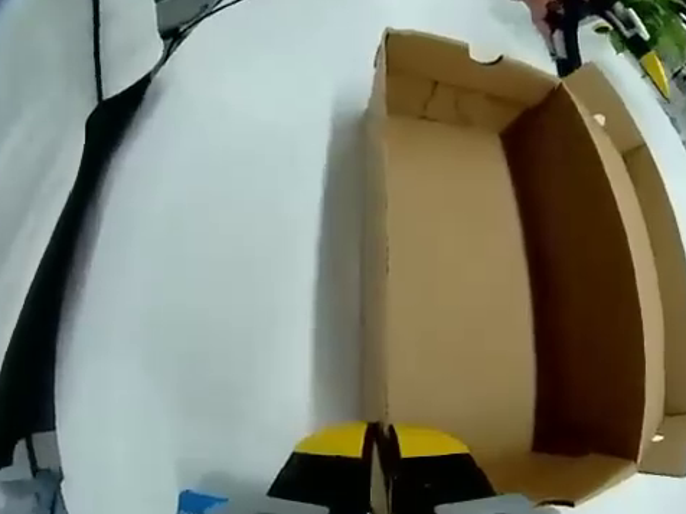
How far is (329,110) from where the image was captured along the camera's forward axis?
244mm

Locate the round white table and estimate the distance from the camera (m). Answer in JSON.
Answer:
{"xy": [231, 223], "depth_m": 0.201}

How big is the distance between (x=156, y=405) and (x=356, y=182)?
0.21m

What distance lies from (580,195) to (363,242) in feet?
0.53

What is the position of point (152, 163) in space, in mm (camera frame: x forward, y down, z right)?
(216, -84, -165)

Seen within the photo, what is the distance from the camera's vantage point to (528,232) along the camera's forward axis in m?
0.21

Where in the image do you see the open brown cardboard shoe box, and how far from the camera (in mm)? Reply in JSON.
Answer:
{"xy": [463, 252], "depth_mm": 204}

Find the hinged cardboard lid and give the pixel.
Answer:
(636, 268)

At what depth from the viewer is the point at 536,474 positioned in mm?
112

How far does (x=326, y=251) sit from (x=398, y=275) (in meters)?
0.05

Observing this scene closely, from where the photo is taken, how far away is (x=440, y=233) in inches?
8.16

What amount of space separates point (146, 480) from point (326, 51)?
42.0 centimetres

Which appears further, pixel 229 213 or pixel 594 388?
pixel 229 213

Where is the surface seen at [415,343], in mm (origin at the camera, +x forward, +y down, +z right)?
(181, 54, 45)

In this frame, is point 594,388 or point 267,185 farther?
point 267,185

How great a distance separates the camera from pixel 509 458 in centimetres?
14.9

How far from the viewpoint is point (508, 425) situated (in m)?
0.16

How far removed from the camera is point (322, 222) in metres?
0.21

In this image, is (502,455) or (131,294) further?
(131,294)

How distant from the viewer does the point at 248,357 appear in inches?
6.81
